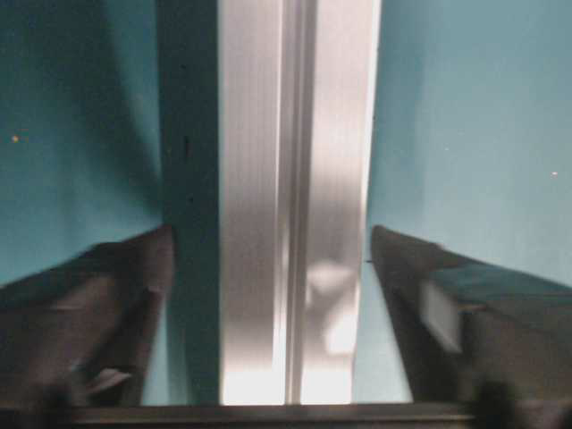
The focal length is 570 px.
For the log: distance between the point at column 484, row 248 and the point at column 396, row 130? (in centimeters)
5.0 centimeters
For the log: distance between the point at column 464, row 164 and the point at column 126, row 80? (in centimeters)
10.7 centimeters
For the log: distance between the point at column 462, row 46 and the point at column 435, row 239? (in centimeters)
6.0 centimeters
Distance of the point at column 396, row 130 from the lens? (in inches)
6.9 inches
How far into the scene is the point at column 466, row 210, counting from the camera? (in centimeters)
18.2 centimeters
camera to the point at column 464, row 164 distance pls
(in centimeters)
17.8 centimeters
